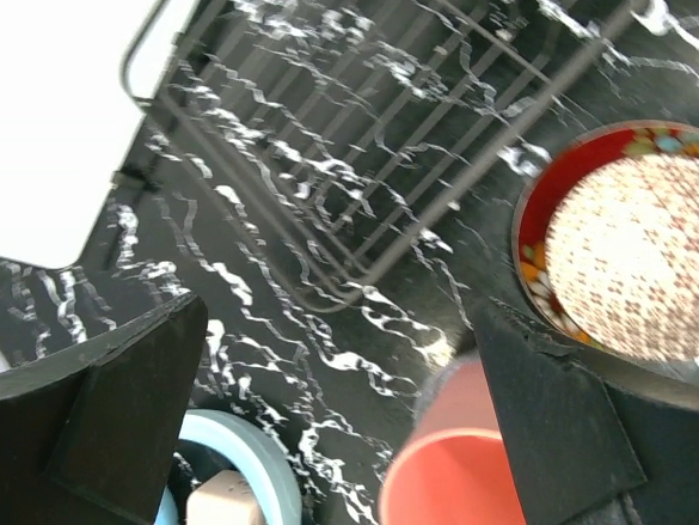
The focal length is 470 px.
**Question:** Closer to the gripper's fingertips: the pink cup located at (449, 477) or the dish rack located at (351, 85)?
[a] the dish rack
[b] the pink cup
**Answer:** b

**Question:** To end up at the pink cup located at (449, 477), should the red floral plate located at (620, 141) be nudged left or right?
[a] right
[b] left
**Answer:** b

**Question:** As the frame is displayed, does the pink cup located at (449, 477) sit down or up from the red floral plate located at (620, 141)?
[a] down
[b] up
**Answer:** a

